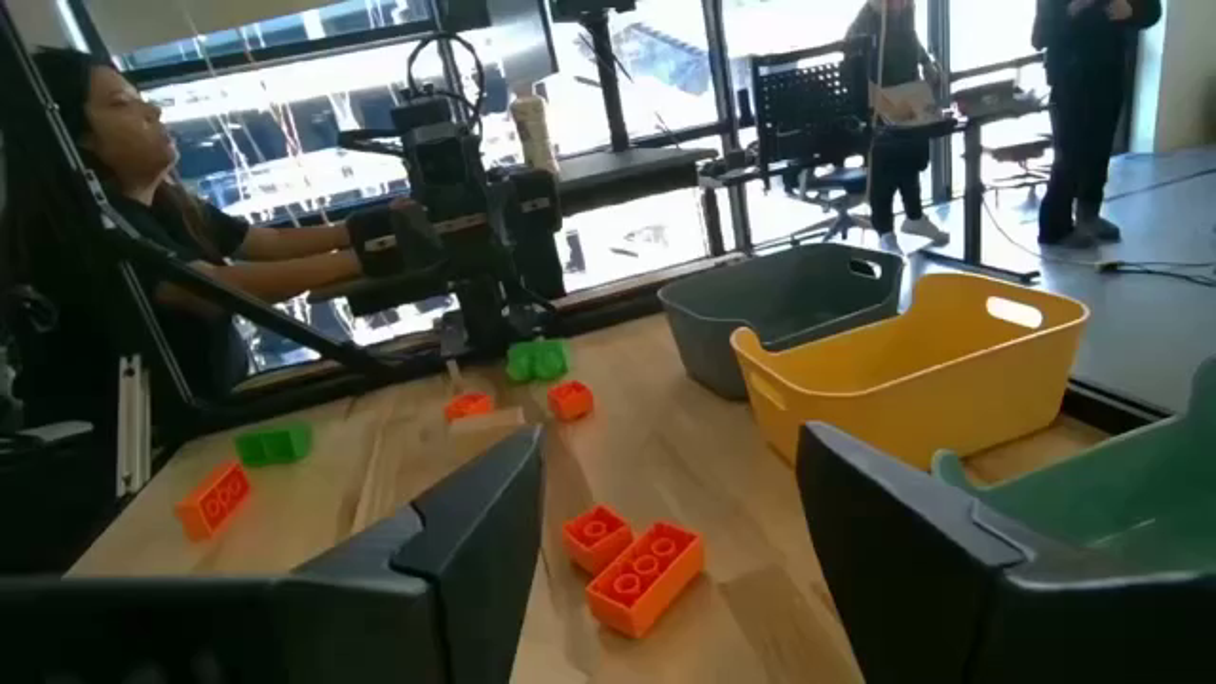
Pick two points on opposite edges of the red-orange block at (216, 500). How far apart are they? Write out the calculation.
Real size ≈ 6.3 cm
Opposite edges: (185, 528), (244, 475)
Size in pixels = √((244 − 185)² + (528 − 475)²) = 79 px
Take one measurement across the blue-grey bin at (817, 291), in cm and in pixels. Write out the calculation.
Real size ≈ 21.2 cm
Opposite edges: (678, 351), (900, 272)
Size in pixels = √((900 − 678)² + (351 − 272)²) = 236 px
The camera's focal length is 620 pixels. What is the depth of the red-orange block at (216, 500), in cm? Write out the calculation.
Depth = focal length × real size ÷ size in pixels = 620 × 6.3 ÷ 79 = 49.4 cm
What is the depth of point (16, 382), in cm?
69.7
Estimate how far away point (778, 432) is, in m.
0.417
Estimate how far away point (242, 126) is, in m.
2.994
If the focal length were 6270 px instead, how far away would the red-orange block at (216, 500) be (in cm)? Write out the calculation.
Depth = focal length × real size ÷ size in pixels = 6270 × 6.3 ÷ 79 = 500.0 cm
